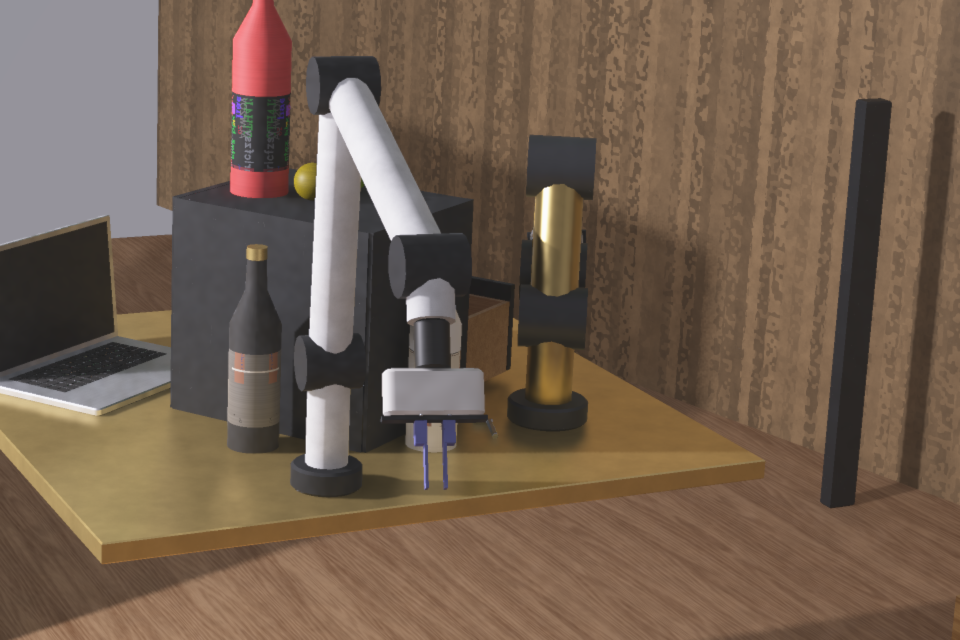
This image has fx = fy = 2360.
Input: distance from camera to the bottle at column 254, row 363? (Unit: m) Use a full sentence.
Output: The bottle at column 254, row 363 lies at roughly 3.4 m from the camera.
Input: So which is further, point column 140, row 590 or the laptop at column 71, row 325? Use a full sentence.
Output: Between point column 140, row 590 and the laptop at column 71, row 325, the more distant from the lens is point column 140, row 590.
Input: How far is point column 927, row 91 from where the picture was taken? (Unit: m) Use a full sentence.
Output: By my estimate, point column 927, row 91 is 5.9 m from the camera.
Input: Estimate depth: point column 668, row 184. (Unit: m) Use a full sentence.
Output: Seen from the camera, point column 668, row 184 lies at a depth of 6.6 m.
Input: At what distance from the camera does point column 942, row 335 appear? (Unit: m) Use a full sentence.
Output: Along the camera's viewing axis, point column 942, row 335 is 5.9 m out.
